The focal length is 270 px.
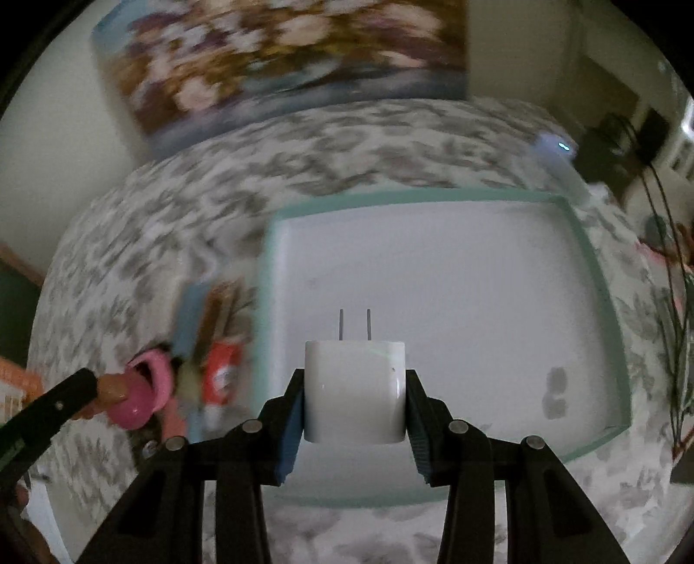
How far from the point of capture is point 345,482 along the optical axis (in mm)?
159

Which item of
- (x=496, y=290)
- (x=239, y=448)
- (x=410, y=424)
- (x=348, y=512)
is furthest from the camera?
(x=496, y=290)

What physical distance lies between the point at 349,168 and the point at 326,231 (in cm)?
9.3

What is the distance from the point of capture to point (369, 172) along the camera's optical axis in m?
0.260

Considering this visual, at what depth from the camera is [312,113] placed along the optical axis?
333 mm

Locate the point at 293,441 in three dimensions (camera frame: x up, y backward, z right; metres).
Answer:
(-0.046, -0.080, -0.020)

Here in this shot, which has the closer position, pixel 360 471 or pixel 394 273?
pixel 360 471

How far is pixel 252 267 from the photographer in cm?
23.6

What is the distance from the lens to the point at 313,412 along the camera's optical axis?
95 mm

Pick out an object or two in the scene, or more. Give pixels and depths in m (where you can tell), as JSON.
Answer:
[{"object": "white charger", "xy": [354, 390], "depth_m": 0.096}, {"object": "large teal-rimmed tray", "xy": [600, 277]}]

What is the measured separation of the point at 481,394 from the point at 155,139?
2.053 feet

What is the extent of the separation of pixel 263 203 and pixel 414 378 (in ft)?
0.798

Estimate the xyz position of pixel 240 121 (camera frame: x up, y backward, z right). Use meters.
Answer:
(0.312, -0.344, -0.189)

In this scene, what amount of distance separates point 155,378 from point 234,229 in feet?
0.558

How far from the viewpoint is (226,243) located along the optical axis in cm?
25.1

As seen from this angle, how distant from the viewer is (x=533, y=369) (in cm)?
16.7

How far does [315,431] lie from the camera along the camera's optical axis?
0.093 m
